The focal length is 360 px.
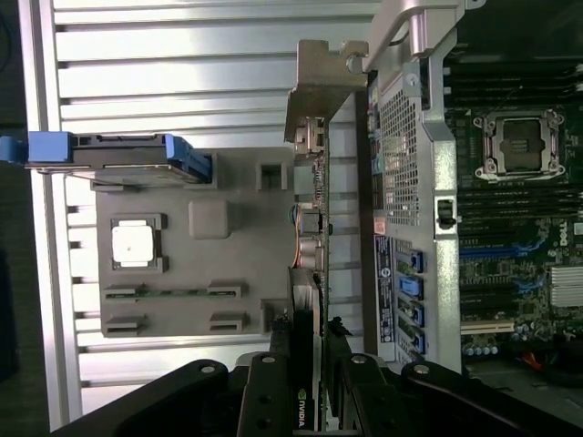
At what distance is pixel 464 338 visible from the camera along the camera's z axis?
0.395m

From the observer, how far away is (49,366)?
404 millimetres

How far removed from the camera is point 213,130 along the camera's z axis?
400 mm

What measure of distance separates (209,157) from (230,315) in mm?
171

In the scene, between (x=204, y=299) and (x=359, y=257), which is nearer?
(x=204, y=299)

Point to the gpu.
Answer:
(309, 237)

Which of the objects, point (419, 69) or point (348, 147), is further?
point (348, 147)

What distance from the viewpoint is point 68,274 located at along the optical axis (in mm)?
400

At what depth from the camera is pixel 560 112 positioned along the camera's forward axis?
39.0cm

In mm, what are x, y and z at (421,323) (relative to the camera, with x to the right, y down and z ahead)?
(97, 75, 264)

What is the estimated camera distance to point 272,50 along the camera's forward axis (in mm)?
396

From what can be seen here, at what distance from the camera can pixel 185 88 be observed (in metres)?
0.397

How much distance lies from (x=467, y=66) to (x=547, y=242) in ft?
0.701

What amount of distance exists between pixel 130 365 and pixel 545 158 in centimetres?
51.8

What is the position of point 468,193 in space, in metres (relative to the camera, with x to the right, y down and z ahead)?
(0.195, -0.032, 0.390)

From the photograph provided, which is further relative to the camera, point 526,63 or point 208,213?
point 526,63

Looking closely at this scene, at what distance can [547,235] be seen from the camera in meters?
0.395

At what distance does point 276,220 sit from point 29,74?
1.047ft
